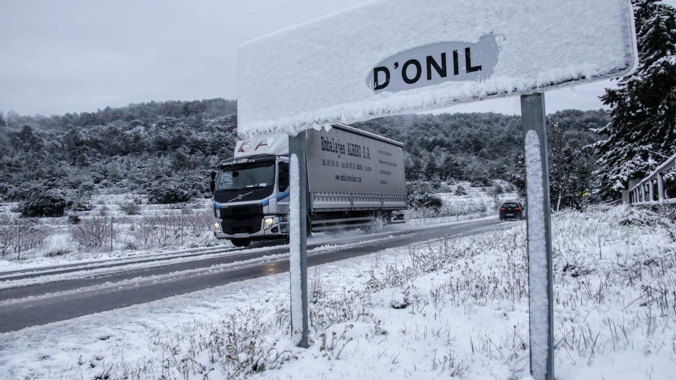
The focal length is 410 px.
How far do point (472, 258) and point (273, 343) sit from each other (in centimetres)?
445

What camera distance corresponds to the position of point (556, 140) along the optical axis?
21844 millimetres

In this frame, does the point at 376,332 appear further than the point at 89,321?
No

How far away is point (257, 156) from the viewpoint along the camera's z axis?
1348 centimetres

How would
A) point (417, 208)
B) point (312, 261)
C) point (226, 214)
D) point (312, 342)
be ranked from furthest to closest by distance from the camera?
point (417, 208), point (226, 214), point (312, 261), point (312, 342)

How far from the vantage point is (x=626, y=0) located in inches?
87.1

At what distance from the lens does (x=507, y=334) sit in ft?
10.8

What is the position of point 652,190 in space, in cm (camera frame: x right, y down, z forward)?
(801, 1, 1054)

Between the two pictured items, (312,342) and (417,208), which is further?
(417,208)

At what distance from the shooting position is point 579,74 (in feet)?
7.41

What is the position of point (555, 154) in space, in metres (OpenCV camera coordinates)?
(11.56, -1.88, 21.94)

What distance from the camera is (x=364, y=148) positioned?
60.5 feet

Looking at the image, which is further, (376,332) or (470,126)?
(470,126)

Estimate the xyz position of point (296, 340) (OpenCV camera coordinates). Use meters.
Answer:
(-0.34, 1.22, 3.35)

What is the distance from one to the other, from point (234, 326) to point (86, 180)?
150 ft

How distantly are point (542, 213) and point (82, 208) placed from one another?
35.7 metres

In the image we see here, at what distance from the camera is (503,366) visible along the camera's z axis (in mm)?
2779

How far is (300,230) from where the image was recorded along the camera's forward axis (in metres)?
3.40

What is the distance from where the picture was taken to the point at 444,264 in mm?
6766

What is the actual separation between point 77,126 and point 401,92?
79.0 meters

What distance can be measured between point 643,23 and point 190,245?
21.4m

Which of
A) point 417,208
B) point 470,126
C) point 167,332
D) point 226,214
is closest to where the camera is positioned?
point 167,332

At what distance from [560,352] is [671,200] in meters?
7.49
